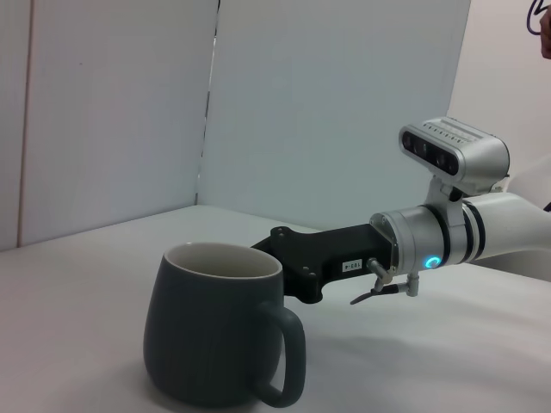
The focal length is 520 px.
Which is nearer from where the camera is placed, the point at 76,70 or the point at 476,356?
the point at 476,356

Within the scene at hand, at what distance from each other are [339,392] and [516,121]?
2.086 m

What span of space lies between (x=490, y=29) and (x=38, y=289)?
2146mm

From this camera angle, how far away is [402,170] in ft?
2.873

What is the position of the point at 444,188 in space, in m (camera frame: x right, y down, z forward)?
(0.146, -0.017, 0.441)

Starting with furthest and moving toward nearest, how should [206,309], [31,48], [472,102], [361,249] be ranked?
[472,102] > [31,48] > [361,249] > [206,309]

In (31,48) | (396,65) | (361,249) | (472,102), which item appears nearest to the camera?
(361,249)

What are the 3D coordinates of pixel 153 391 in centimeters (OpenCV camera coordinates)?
(-7.5, 11.9, 34.4)

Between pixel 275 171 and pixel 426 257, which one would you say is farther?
pixel 275 171

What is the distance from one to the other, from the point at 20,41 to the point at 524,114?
6.831 ft

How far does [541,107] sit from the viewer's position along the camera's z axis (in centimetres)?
212.9

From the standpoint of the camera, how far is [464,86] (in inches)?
86.64

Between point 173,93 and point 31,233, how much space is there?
33.7 centimetres

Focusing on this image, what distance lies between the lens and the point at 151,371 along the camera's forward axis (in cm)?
34.0

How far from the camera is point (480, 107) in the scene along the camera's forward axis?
7.196 feet

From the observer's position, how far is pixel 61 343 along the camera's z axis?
15.31 inches

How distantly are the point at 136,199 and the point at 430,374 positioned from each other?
0.510 m

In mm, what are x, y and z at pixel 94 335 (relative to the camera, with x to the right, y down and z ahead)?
(-136, 98, 410)

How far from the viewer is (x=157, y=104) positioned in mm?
791

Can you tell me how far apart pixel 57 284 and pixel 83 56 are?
27.6cm

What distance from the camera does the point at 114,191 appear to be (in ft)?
2.385

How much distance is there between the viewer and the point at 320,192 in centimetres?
92.6

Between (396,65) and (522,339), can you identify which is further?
(396,65)
